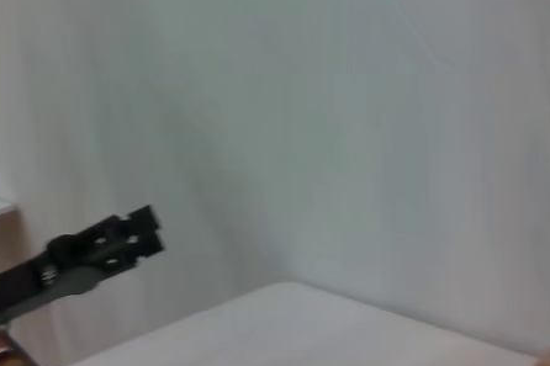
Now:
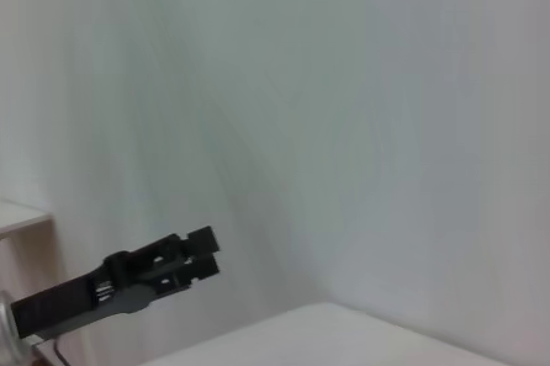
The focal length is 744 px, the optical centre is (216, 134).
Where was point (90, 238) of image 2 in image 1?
[55, 226]
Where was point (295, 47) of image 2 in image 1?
[245, 29]
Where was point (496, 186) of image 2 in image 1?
[438, 159]
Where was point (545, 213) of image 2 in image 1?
[485, 183]
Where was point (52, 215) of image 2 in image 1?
[17, 205]
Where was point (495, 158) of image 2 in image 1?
[436, 132]
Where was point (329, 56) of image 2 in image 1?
[278, 36]
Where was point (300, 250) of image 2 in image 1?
[258, 229]
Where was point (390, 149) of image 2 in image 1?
[339, 127]
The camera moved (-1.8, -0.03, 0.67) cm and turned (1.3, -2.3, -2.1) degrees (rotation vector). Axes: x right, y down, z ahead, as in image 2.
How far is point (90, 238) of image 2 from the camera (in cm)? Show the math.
Same point in image 1: (55, 226)
Lens distortion: small
Without the rotation = (55, 226) rotated by (-1.3, 2.3, 2.1) degrees = (82, 237)
Shift in x = 82 − 90 = -8 px, too small to triangulate
Depth ≈ 158.9 cm
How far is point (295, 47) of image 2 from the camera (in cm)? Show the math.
Same point in image 1: (245, 29)
Lens distortion: small
Without the rotation = (245, 29) rotated by (-1.3, 2.3, 2.1) degrees = (278, 48)
Shift in x = 278 − 295 = -17 px
Pixels from centre = 278 − 216 = 62 px
Depth = (focal length × move right − pixels from centre × move ahead) ÷ shift = (744 × (-1.8) − 62 × 0.67) ÷ (-17) = (-1339.2 − 41.54) ÷ (-17) = -1380.74 ÷ (-17) = 81.2 cm
